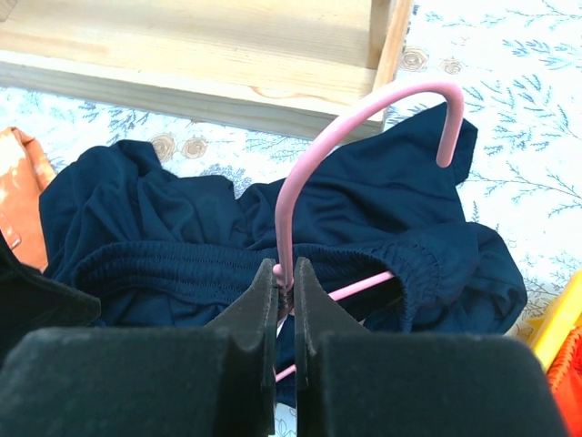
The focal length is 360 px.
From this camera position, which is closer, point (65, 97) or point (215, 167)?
point (215, 167)

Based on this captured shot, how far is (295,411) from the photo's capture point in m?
0.288

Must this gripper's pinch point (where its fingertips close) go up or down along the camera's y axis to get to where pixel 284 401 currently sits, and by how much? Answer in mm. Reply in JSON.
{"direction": "down", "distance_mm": 123}

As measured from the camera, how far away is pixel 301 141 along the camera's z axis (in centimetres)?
36.9

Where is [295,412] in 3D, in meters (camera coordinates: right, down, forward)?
(0.003, 0.154, 0.288)

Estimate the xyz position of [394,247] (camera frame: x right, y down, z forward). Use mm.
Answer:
(69, 17, 240)

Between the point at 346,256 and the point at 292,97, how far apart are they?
0.165 metres

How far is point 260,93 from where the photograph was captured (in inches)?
13.04

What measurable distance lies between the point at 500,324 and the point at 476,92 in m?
0.231

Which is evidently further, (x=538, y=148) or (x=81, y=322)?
(x=538, y=148)

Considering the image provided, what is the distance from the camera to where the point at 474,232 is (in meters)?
0.260

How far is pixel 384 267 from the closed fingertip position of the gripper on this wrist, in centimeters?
10.4

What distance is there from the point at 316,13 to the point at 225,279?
33.1 centimetres

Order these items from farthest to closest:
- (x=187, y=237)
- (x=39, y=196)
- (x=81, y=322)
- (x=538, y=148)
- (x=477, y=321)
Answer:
(x=39, y=196)
(x=538, y=148)
(x=187, y=237)
(x=477, y=321)
(x=81, y=322)

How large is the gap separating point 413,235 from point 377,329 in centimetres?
7.1

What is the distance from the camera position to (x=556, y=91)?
34.6cm

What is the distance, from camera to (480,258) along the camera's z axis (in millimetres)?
267

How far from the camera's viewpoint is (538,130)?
0.336m

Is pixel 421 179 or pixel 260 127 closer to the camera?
pixel 421 179

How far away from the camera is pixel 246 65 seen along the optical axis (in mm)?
406

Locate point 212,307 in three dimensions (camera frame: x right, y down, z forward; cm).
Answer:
(-6.0, 6.4, 27.1)

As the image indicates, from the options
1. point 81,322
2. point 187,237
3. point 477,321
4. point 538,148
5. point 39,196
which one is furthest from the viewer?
point 39,196

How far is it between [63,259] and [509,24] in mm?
503

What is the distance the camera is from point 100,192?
312mm

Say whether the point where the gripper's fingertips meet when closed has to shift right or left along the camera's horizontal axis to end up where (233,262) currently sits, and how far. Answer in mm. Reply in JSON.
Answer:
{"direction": "left", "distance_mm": 44}

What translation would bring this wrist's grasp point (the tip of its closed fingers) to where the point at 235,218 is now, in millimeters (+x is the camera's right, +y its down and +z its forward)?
(-47, -22, 164)

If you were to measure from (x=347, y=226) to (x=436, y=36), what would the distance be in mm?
249
